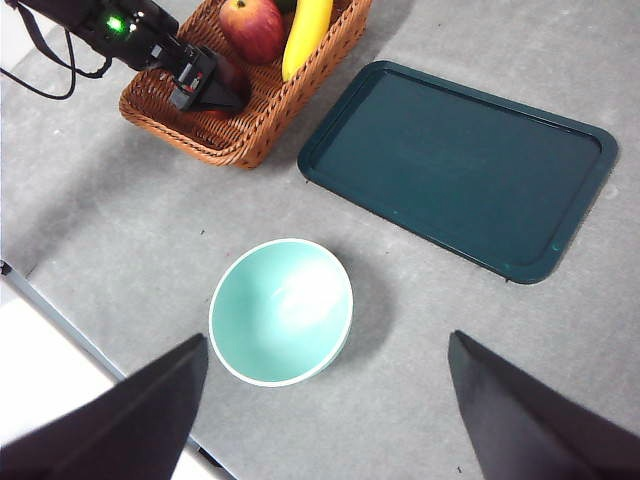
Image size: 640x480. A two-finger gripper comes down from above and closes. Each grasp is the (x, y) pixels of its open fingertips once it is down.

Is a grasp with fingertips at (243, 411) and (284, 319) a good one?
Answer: Yes

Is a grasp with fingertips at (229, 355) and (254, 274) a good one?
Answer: No

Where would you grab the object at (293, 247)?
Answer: [[235, 386], [287, 320]]

